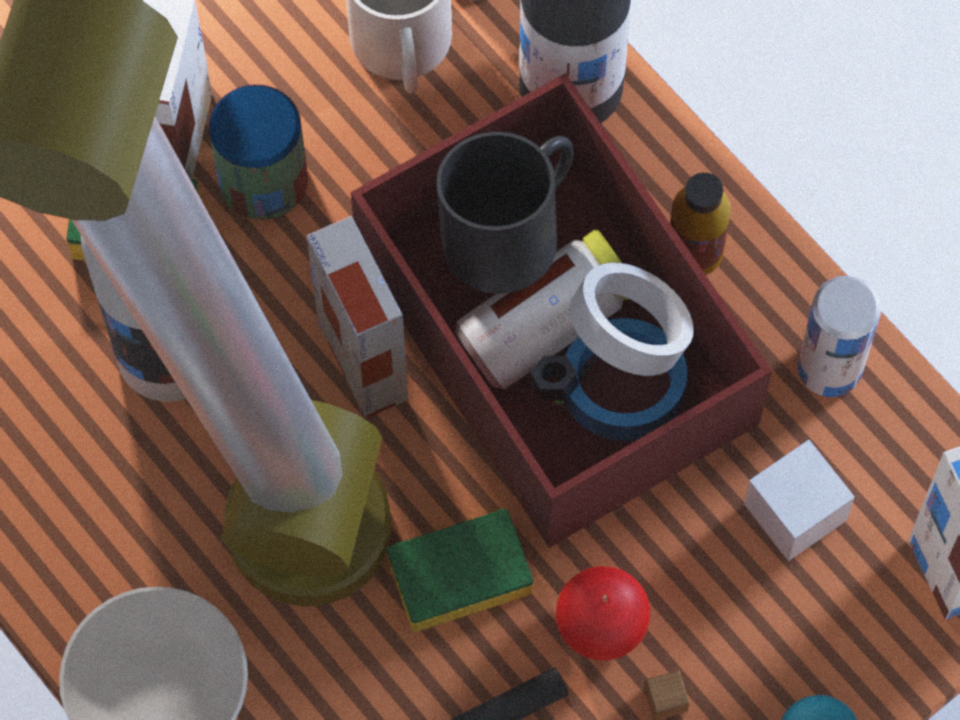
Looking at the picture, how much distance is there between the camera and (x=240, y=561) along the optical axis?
7.965ft

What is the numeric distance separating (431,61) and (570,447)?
0.36 metres

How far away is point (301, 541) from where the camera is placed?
2.32 m

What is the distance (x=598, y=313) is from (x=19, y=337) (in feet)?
1.61

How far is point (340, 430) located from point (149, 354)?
0.17 metres

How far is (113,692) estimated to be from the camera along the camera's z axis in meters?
2.42

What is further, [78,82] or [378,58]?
[378,58]

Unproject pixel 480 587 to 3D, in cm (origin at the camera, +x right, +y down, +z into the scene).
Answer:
(0.0, 17.7, 242.2)

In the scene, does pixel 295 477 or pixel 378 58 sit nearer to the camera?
pixel 295 477

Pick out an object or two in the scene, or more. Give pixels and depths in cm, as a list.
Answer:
- jar [535, 314]: 245.0 cm

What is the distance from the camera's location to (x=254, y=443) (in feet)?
7.20

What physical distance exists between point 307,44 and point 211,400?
0.59 m

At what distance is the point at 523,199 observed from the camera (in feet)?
8.15

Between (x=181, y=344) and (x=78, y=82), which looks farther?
(x=181, y=344)

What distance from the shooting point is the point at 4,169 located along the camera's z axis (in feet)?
5.86

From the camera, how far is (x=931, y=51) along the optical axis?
3.44 m

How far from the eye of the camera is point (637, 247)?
253.6cm

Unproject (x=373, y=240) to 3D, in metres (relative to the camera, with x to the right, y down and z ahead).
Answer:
(-0.085, -0.095, 2.465)
